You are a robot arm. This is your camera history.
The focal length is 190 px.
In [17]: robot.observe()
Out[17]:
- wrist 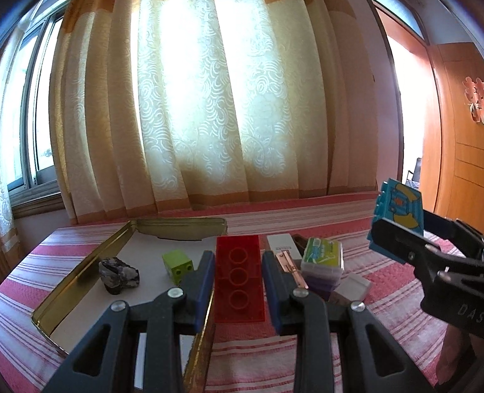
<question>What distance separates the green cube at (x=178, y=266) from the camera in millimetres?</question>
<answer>Maybe 222 mm.</answer>
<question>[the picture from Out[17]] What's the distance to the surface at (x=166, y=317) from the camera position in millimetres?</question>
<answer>Maybe 59 mm.</answer>
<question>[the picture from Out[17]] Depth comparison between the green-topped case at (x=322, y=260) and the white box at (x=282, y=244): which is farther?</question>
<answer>The more distant is the white box.</answer>
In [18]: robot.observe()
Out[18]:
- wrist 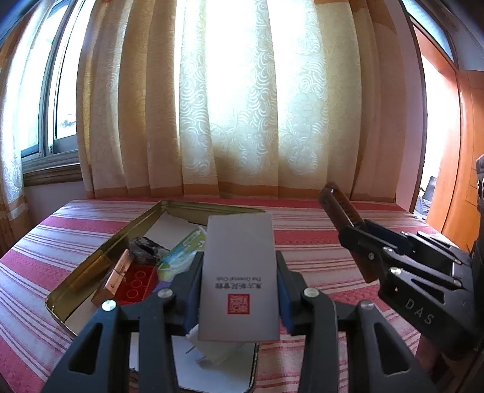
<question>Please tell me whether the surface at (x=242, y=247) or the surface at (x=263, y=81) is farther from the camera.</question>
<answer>The surface at (x=263, y=81) is further away.</answer>
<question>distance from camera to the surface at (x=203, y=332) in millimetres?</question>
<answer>It's roughly 73 mm from the lens.</answer>
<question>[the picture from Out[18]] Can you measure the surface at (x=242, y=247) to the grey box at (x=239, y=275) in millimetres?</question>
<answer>About 17 mm, straight-line.</answer>
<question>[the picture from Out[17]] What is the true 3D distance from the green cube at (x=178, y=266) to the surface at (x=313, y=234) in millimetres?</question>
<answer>About 258 mm.</answer>
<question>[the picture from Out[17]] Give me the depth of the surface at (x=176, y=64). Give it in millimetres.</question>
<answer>Estimated at 399 mm.</answer>
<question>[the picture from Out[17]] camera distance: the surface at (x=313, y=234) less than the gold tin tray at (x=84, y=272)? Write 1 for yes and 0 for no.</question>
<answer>0</answer>
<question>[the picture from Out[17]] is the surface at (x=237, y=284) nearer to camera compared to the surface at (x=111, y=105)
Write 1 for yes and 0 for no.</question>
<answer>1</answer>
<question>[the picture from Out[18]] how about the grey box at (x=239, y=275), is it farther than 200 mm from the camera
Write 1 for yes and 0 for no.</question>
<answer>0</answer>
